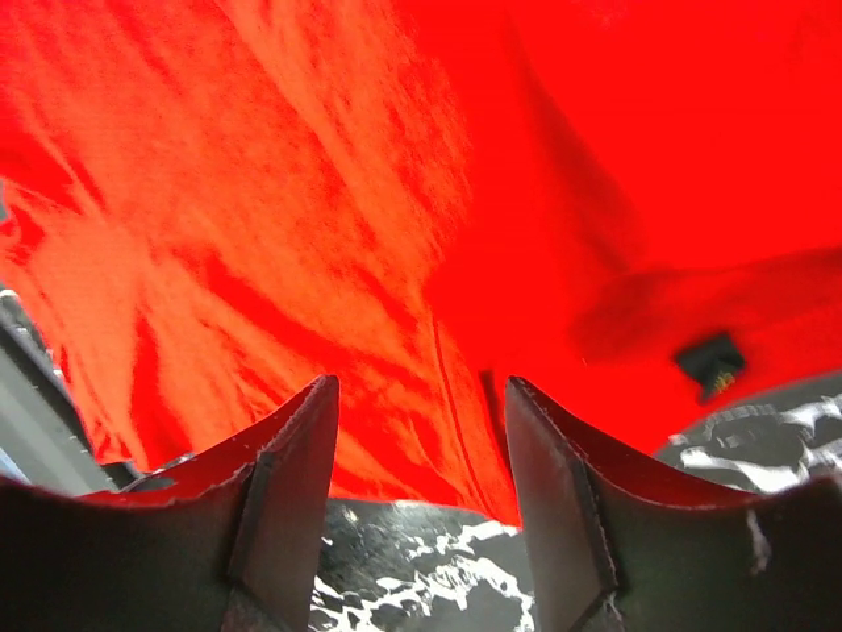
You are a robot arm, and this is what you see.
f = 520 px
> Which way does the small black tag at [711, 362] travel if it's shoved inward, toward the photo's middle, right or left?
left
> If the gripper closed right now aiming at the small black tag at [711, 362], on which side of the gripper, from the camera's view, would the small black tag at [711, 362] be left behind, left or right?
right
